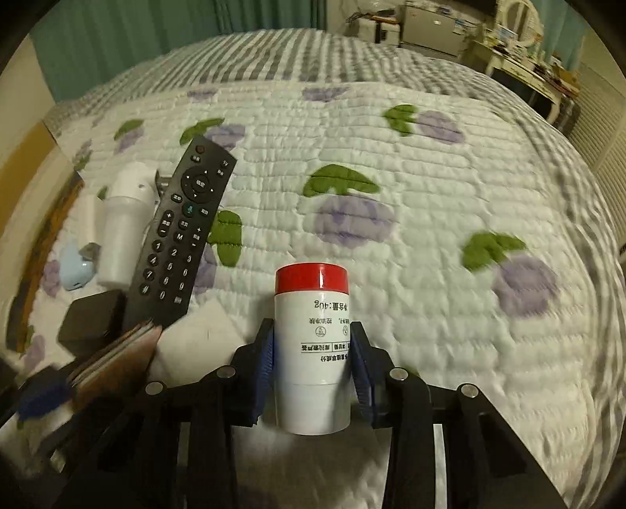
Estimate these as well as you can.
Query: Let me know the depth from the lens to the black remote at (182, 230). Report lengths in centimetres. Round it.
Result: Looks like 14 cm.
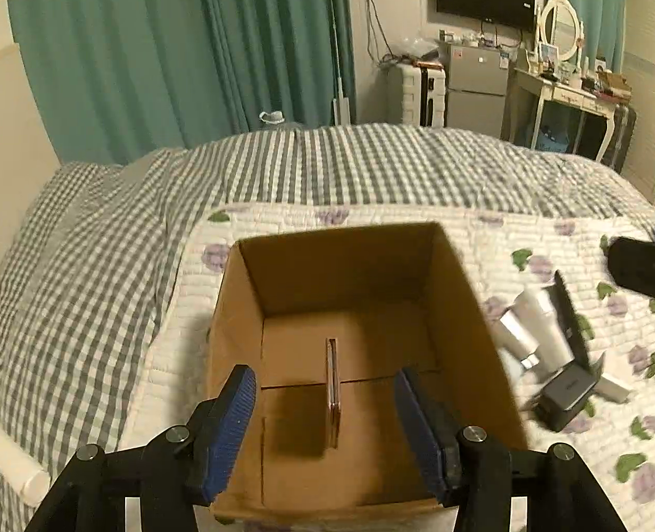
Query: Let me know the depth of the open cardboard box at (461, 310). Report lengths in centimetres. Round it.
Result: Looks like 23 cm.
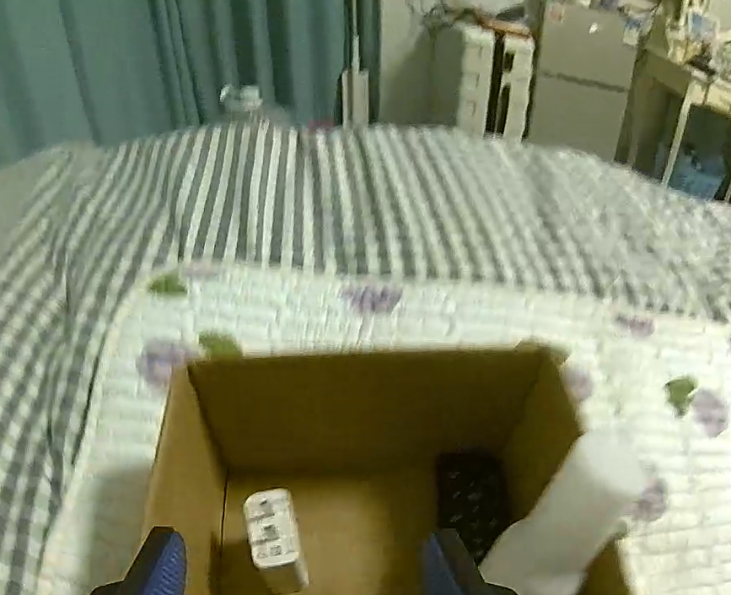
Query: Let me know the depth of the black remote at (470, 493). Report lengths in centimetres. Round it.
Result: Looks like 27 cm.
